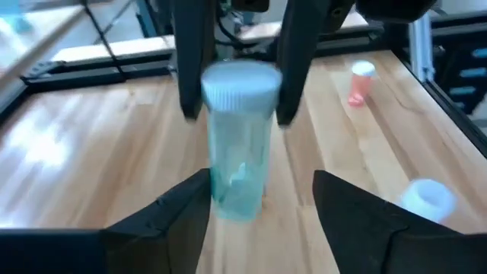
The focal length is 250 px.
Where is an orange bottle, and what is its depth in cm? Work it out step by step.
Location: (362, 68)
Opposite edges: (359, 106), (364, 60)
Apparent size = √((364 − 359)² + (106 − 60)²) = 46 px
True size ≈ 6.8 cm
Depth = focal length × true size ÷ apparent size = 250 × 6.8 ÷ 46 = 37.0 cm
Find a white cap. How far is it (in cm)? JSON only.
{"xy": [428, 199], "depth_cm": 20.5}
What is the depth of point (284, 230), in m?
0.264
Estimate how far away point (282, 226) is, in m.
0.267
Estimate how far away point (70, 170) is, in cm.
35.9
